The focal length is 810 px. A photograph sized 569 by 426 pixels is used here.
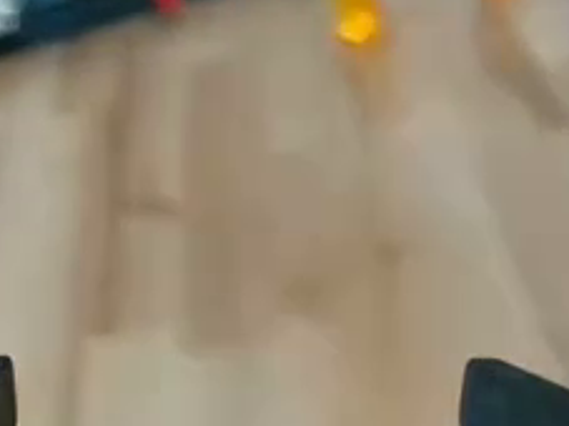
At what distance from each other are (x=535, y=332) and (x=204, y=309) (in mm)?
130

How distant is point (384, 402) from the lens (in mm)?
292

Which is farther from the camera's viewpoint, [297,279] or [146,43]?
[146,43]

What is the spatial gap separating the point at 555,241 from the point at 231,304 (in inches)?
5.06

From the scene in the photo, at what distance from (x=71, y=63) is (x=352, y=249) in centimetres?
27.1

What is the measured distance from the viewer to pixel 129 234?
39.1cm

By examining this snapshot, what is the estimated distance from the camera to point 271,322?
1.085 ft

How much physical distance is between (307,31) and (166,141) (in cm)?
10.8

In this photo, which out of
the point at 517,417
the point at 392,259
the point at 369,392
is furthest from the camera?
the point at 392,259

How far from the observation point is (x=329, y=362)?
31.0 cm

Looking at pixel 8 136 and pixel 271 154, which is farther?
pixel 8 136

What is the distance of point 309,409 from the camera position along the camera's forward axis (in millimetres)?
297

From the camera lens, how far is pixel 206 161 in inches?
16.37

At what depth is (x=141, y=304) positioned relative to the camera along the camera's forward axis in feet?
1.164

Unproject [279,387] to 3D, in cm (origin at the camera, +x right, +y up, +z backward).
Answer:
(-0.3, -6.6, -30.7)

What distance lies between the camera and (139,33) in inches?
20.83

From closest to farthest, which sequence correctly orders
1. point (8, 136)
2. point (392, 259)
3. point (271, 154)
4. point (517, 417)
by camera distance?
point (517, 417) < point (392, 259) < point (271, 154) < point (8, 136)

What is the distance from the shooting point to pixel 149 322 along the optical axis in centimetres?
34.7

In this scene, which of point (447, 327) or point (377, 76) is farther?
point (377, 76)

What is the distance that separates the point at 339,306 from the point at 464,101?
0.129 metres

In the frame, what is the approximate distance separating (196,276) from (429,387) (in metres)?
0.117

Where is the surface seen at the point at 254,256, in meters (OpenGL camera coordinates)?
(-0.014, -0.020, -0.359)

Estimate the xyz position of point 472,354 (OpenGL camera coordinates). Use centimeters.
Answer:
(6.5, -5.1, -29.9)
